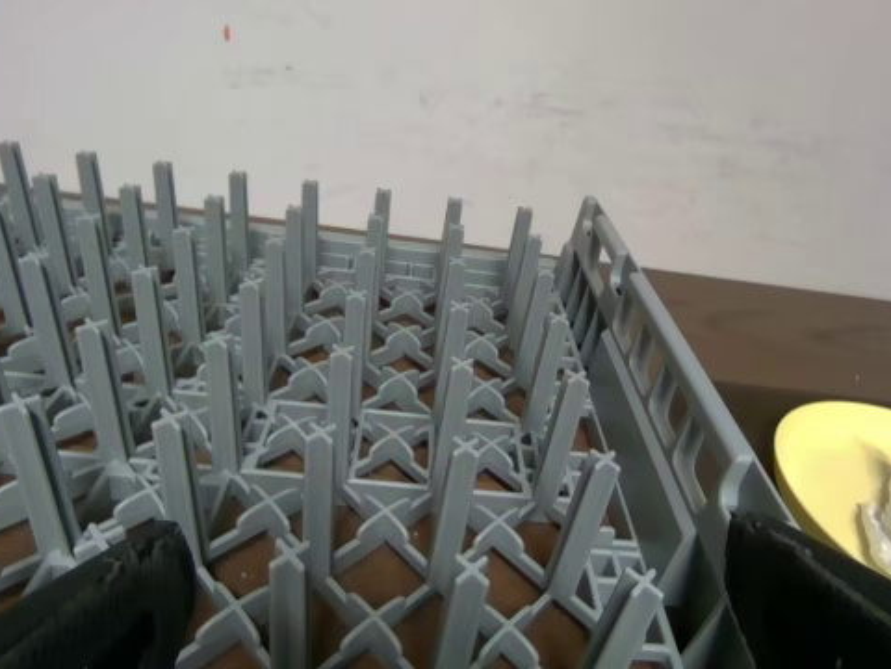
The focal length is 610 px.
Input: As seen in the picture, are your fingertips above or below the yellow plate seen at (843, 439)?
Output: below
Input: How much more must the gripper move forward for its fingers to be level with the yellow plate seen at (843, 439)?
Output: 0.258 m
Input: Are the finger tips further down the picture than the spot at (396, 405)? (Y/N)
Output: Y
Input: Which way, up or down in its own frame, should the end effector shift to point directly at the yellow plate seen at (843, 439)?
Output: down
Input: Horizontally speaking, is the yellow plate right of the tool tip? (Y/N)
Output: Y
